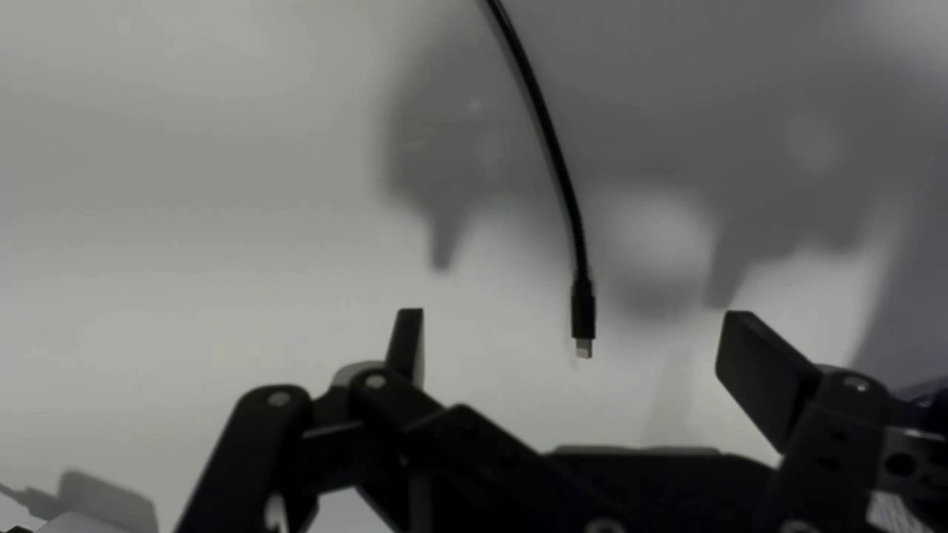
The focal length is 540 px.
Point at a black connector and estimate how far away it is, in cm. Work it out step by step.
Pixel: (583, 297)
Edges: (583, 277), (583, 358)
Apparent size = 358 - 277 = 81 px
Real size ≈ 2.7 cm
Depth = focal length · real size / apparent size = 540 · 2.7 / 81 = 18.0 cm
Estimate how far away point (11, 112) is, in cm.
21.1
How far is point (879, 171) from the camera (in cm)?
17.0
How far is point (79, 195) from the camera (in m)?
0.212
